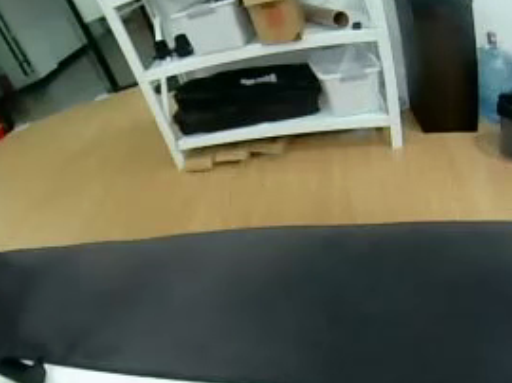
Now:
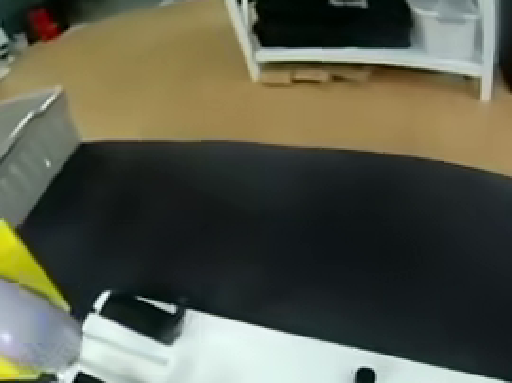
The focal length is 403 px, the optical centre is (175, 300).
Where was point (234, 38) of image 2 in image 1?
[157, 130]
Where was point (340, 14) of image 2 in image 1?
[251, 92]
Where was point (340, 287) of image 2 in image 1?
[150, 341]
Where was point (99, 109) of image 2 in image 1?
[39, 211]
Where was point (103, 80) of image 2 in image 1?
[44, 181]
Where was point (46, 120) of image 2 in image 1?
out of view
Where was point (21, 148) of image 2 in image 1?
out of view
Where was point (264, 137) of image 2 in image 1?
[189, 222]
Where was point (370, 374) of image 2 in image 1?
out of view
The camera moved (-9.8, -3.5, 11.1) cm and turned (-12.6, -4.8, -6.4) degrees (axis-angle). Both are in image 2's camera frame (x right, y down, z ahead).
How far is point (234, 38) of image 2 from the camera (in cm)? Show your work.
Same point in image 1: (157, 130)
Lens distortion: too large to triangulate
Estimated depth ≈ 211.8 cm
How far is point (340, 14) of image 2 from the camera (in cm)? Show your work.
Same point in image 1: (251, 92)
Lens distortion: too large to triangulate
Estimated depth ≈ 134.3 cm
